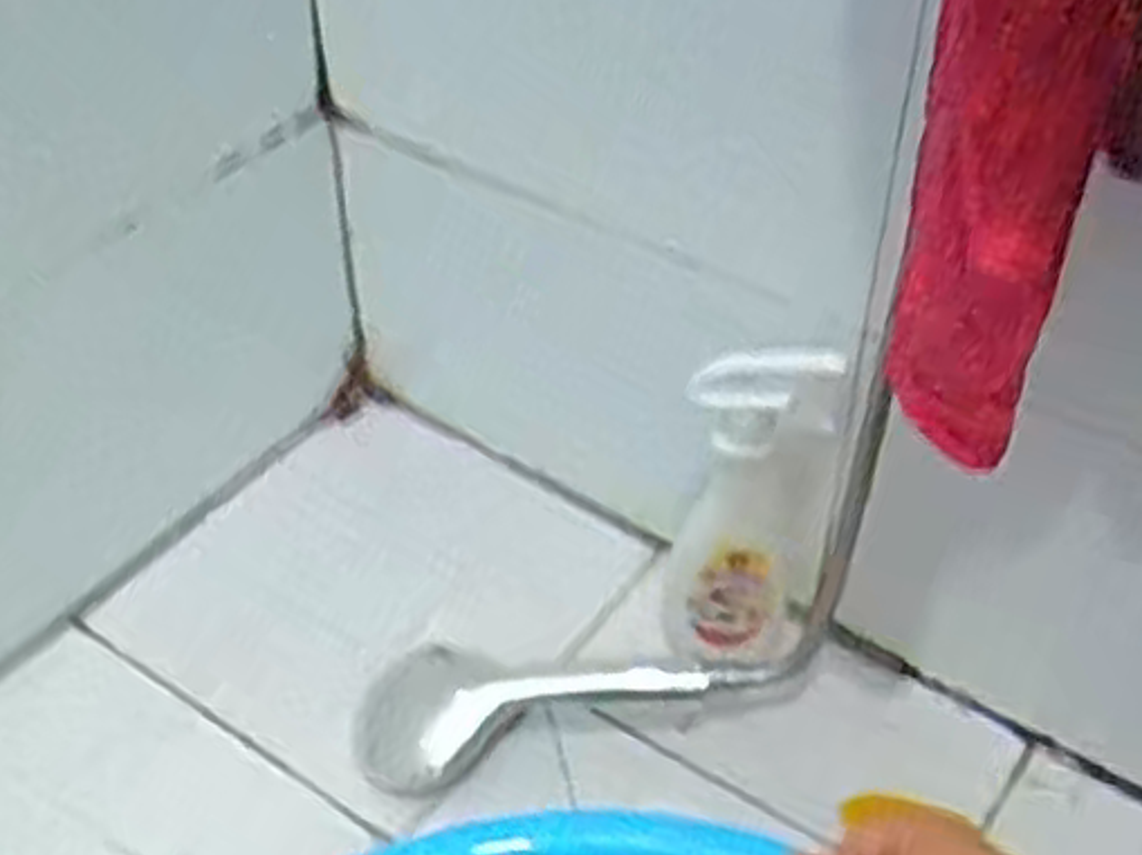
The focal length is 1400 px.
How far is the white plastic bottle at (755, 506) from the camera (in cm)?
87.6
